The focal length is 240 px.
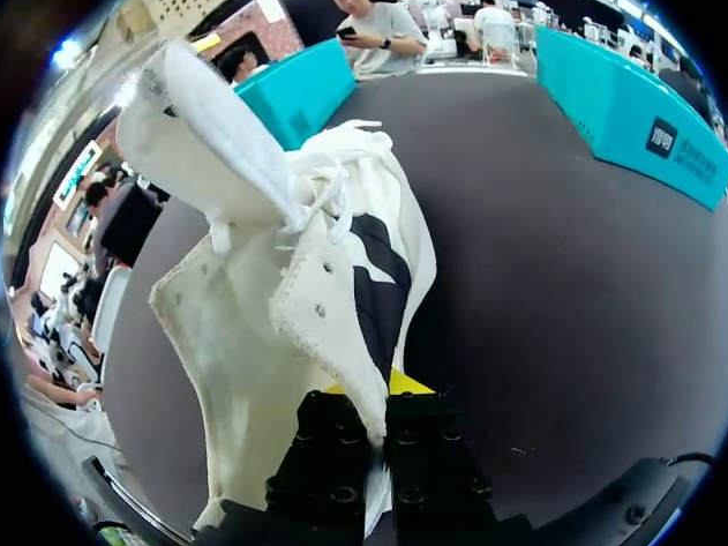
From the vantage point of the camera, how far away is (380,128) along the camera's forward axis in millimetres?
302

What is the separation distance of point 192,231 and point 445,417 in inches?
18.52

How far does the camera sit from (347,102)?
399 millimetres

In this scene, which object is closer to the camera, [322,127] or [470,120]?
[470,120]

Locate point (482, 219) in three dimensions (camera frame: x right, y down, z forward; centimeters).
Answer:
(9.9, -4.5, 18.3)

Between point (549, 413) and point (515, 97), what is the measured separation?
44.0 cm

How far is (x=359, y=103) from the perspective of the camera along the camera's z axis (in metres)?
0.379

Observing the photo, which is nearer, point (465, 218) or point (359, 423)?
point (359, 423)

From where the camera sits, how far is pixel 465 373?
0.445 ft

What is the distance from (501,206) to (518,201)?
19 mm

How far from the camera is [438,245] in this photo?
186mm

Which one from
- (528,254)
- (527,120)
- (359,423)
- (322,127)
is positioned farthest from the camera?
(322,127)

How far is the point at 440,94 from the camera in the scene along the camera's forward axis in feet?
1.051

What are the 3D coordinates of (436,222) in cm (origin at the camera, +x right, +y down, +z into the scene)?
(6.1, -4.3, 19.7)

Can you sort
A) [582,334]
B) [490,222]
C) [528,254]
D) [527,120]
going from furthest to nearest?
[527,120], [490,222], [528,254], [582,334]

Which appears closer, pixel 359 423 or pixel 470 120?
pixel 359 423

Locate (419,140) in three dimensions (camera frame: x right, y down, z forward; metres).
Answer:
(0.066, -0.164, 0.262)

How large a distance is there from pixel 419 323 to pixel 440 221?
0.297 ft

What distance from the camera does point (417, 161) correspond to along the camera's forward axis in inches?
9.56

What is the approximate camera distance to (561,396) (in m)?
0.102

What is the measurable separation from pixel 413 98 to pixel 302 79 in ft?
0.615

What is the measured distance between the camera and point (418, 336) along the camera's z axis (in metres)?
0.158

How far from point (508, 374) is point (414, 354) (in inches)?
2.54
